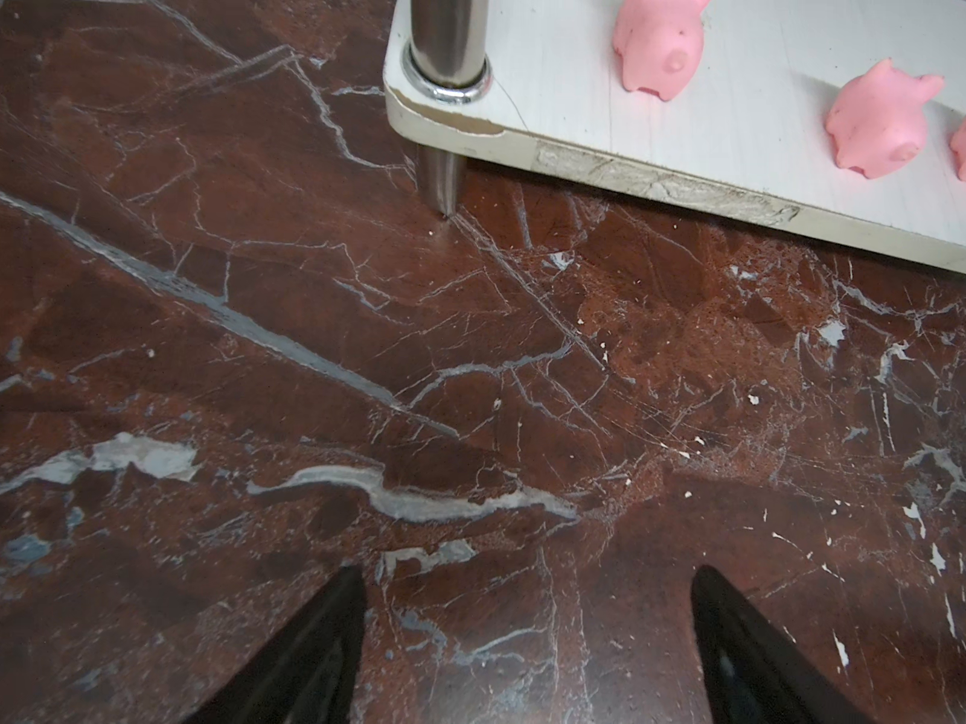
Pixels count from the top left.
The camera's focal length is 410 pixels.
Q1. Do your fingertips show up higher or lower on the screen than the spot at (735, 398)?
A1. Lower.

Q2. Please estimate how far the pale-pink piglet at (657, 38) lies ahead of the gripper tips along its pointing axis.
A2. 4.5 in.

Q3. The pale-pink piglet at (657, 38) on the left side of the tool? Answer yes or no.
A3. No.

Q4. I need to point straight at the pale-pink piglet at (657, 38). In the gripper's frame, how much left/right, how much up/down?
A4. 1.8 in right, then 4.7 in up.

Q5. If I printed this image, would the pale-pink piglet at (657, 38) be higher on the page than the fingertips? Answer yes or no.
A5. Yes.

